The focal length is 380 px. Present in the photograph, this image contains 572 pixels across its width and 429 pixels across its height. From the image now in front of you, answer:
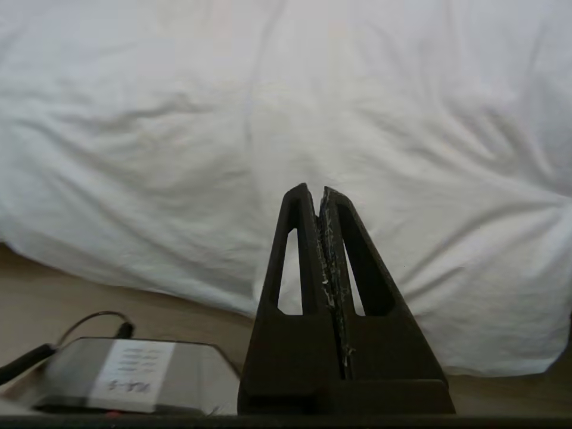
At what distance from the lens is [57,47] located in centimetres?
57.3

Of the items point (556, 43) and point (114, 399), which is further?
point (114, 399)

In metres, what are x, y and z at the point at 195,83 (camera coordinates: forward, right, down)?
(0.480, -0.113, -0.163)

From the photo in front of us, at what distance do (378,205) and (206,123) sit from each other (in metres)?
0.24

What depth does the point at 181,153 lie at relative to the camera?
0.50 m

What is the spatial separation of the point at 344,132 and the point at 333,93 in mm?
40

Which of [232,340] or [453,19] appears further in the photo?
[232,340]

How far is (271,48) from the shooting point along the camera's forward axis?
16.15 inches

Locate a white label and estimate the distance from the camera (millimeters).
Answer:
(129, 372), 582 millimeters

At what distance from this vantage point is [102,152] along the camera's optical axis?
54.8 cm

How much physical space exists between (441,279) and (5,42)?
71.7 cm

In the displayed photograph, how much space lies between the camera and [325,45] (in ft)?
1.28

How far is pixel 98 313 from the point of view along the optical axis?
93.8 centimetres

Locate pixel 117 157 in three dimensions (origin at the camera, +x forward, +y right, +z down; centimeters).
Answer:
(54.3, -23.7, -8.0)

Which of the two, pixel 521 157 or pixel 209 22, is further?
pixel 209 22

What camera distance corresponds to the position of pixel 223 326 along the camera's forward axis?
857 millimetres

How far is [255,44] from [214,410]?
0.49 m

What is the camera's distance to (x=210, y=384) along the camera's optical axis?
55.0cm
